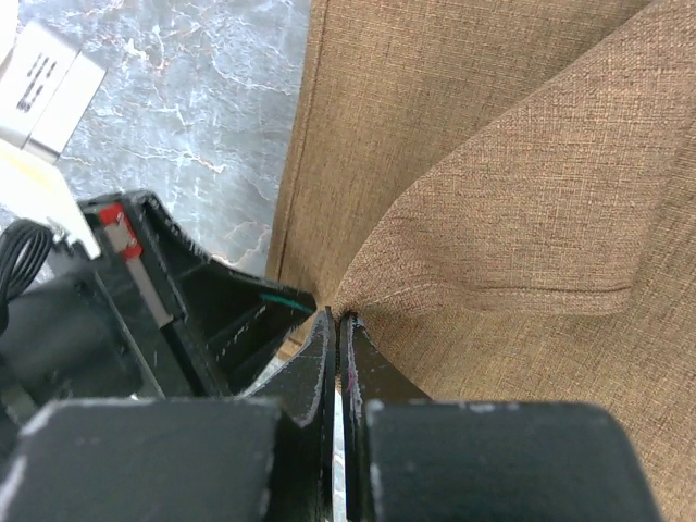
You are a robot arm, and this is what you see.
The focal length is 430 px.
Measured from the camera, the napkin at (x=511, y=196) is 173 millimeters away.
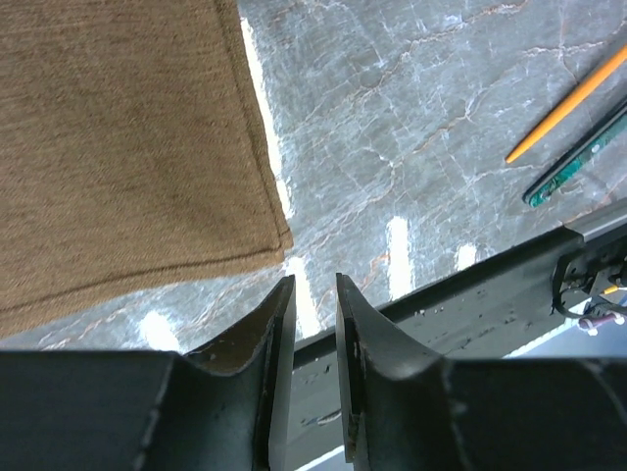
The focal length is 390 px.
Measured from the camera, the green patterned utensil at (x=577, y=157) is 264 millimeters away.
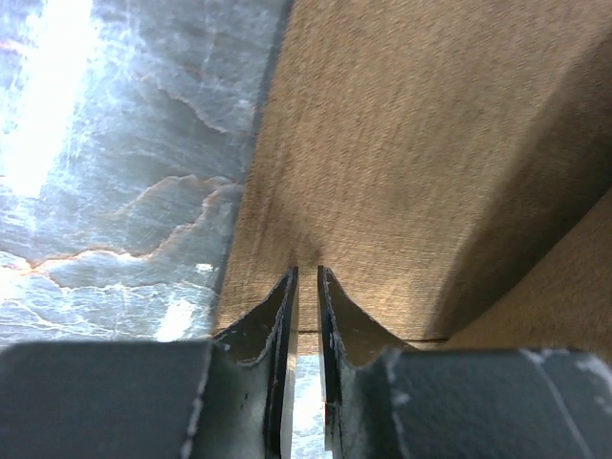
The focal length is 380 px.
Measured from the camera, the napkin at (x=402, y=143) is 139 millimeters away.
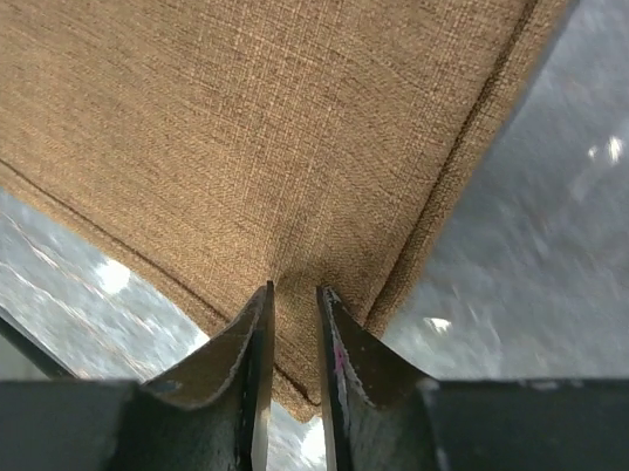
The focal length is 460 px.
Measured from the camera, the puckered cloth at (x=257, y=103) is 134 millimeters away.
